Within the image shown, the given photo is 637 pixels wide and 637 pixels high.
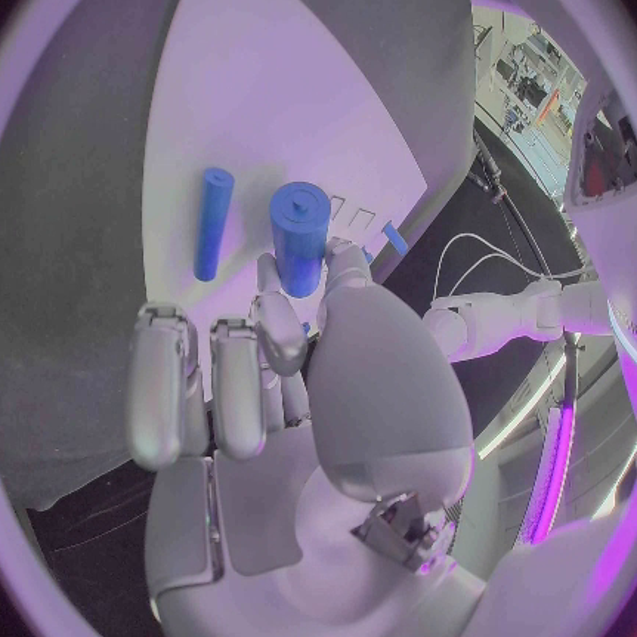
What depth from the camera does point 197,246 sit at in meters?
0.088

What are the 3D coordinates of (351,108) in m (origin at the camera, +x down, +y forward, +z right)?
(-0.105, 0.098, 0.021)

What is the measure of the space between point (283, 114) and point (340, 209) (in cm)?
7.9

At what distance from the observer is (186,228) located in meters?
0.086

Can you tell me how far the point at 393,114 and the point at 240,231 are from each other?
0.468 feet

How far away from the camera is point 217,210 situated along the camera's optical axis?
77 millimetres

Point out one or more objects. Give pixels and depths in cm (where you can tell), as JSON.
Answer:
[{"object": "slim blue peg", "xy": [212, 222], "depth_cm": 8.0}, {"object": "short blue cylinder", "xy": [300, 238]}]

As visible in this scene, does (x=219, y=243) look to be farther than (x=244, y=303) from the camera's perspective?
No

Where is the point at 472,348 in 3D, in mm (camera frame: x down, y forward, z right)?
(52, 343, 318)

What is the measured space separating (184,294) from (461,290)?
828 mm

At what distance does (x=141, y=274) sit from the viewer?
83mm

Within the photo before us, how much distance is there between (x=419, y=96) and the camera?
4.77 inches

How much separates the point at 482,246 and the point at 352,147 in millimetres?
721

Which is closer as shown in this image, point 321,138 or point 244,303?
point 321,138

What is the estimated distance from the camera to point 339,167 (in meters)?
0.132

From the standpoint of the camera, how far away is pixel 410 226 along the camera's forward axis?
0.418 meters

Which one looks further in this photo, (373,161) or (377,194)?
(377,194)

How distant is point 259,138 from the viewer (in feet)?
0.261
